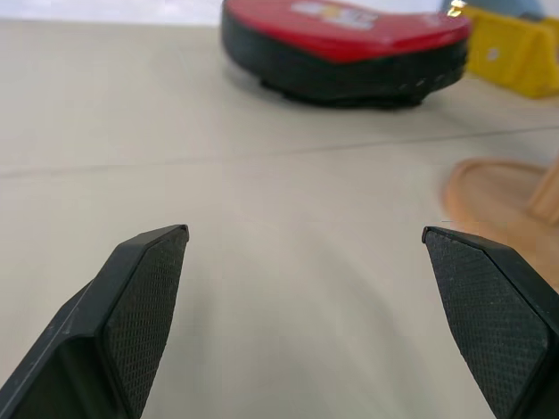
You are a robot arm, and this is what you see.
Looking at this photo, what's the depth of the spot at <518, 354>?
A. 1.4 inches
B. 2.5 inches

B.

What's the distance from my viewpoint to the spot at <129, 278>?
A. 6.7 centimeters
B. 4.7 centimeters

A.

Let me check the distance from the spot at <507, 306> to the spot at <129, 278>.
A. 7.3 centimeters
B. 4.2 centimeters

A.

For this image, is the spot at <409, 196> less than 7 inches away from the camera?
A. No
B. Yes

A.

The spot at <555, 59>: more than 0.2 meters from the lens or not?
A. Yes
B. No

A.

